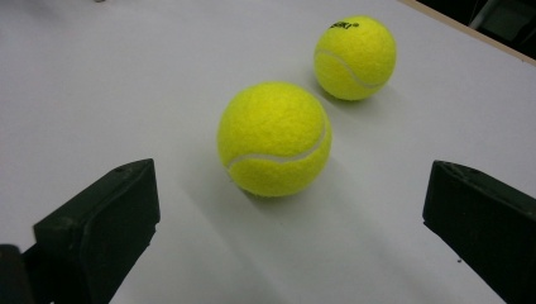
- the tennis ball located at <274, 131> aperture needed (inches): 2.4
